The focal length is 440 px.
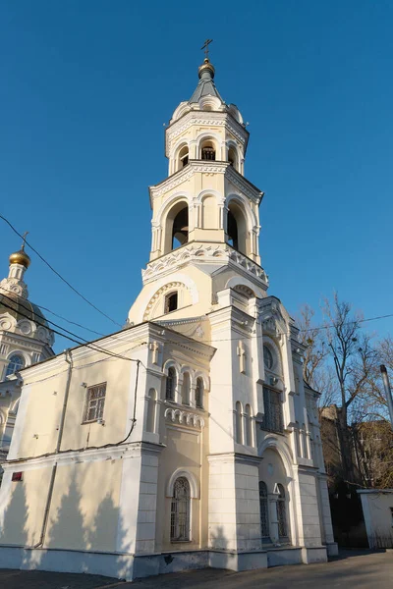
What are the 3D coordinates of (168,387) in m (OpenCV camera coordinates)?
(-0.84, 2.80, 13.39)

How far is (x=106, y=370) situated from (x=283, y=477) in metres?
7.11

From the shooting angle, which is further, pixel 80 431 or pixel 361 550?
pixel 361 550

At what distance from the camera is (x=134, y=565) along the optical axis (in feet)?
33.3

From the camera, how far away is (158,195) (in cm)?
2203

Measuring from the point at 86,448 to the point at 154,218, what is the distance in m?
12.0

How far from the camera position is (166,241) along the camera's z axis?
20.8 m

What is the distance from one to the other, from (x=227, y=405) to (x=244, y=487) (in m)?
2.36

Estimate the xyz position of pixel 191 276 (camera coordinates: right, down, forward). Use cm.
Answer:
(-22, -73, 1797)

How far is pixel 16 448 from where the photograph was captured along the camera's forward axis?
619 inches

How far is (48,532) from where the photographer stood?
12.8m

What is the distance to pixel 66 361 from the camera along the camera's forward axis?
1538cm

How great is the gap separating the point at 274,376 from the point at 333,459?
16.3 meters

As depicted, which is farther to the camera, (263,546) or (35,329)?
(35,329)

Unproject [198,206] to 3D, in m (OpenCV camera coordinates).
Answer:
(0.11, -3.92, 19.81)

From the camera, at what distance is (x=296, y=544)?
1451 centimetres

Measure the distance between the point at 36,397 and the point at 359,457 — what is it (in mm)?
19105

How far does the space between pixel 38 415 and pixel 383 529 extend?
1695cm

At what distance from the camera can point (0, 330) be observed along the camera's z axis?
27484 millimetres

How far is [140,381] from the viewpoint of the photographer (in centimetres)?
1242

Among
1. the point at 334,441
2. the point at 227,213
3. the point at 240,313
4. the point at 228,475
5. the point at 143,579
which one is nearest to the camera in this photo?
the point at 143,579

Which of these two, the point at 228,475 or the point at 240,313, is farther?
the point at 240,313

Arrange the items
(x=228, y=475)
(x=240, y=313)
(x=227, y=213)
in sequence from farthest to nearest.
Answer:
1. (x=227, y=213)
2. (x=240, y=313)
3. (x=228, y=475)
